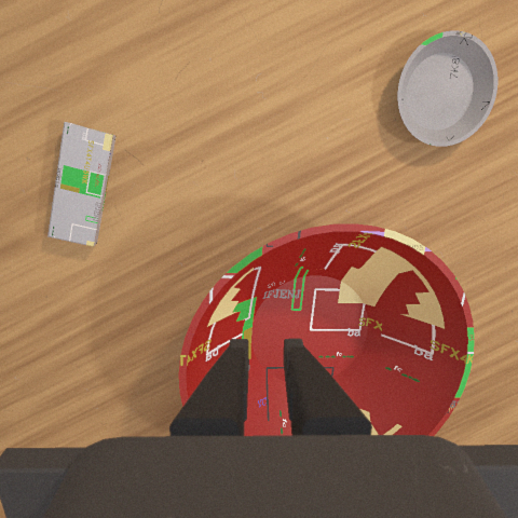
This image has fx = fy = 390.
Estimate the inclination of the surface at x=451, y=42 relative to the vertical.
about 40°
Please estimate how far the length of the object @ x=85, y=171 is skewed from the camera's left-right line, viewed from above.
about 74°
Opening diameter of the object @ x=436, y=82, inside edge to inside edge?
about 52 millimetres
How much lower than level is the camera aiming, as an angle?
about 72°
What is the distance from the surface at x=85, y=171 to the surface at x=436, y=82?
about 192 millimetres
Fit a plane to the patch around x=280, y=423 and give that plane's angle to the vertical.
about 42°
